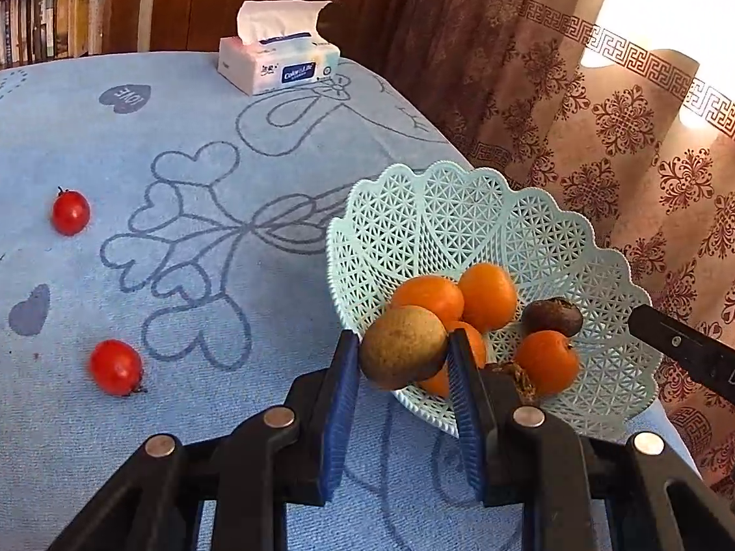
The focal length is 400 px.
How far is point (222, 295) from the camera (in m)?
0.21
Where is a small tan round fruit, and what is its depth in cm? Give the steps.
Pixel: (405, 345)
Endpoints: (388, 309), (415, 381)
Apparent span = √((415 - 388)² + (381 - 309)²) = 77 px
Actual span ≈ 2.3 cm
Depth = focal length · actual span / apparent span = 400 · 2.3 / 77 = 11.9 cm
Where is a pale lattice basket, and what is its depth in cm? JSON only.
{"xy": [445, 218], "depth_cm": 29.6}
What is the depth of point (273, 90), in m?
0.42
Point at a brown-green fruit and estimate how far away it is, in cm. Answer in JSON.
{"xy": [557, 315], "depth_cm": 23.4}
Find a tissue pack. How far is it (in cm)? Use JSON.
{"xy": [275, 48], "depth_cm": 40.4}
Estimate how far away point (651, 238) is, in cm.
54.0
